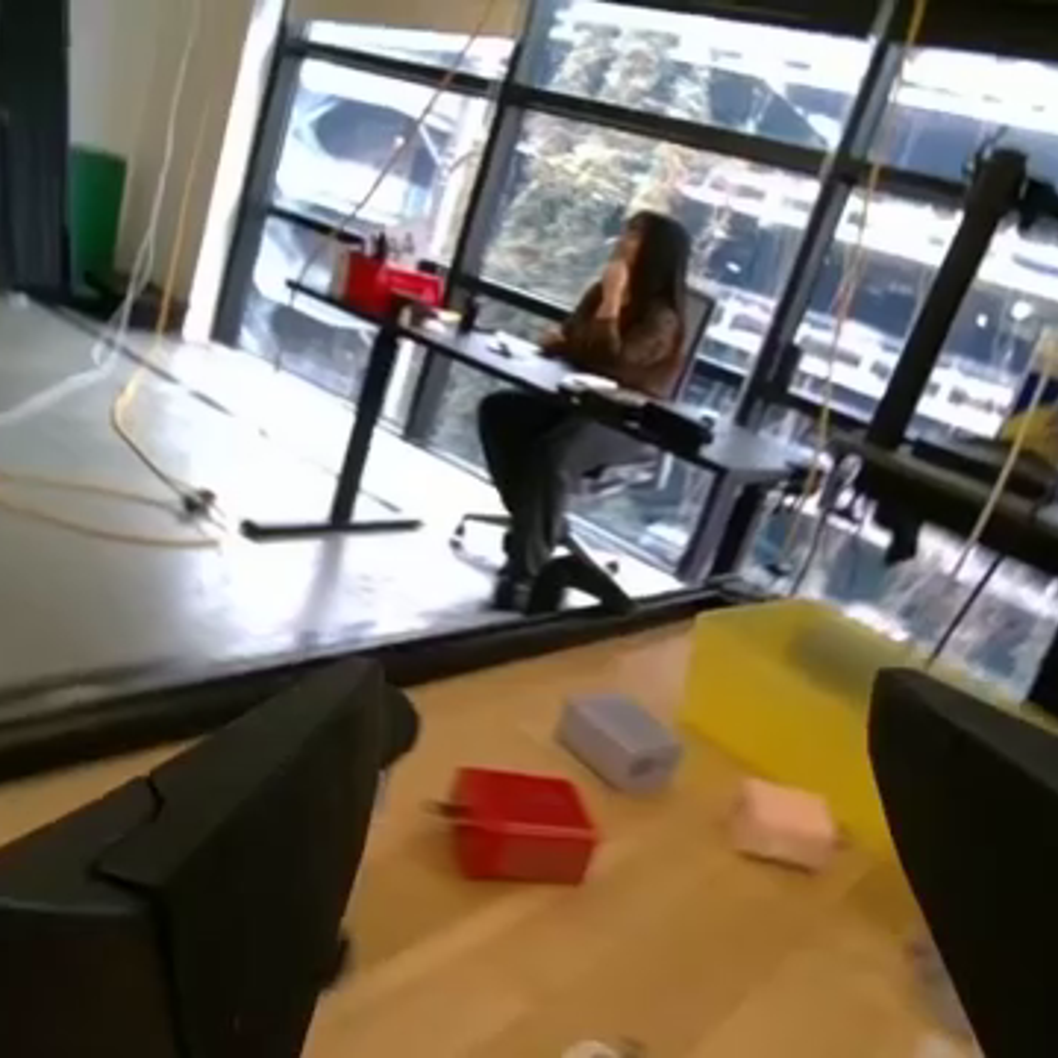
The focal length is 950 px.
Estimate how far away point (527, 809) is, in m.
0.412
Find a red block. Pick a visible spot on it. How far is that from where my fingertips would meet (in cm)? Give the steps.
Where the fingertips would meet: at (622, 704), depth ≈ 11.0 cm
Red block: at (521, 821), depth ≈ 40.2 cm
Ahead = object depth - fingertip depth = 40.2 - 11.0 = 29.2 cm
Right of the fingertips ≈ -1.6 cm
Down from the fingertips ≈ 10.1 cm
Total distance = √(ahead² + right² + down²) = √(29.2² + (-1.6)² + 10.1²) = 30.9 cm
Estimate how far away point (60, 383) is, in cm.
373.3
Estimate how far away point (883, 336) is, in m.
3.446
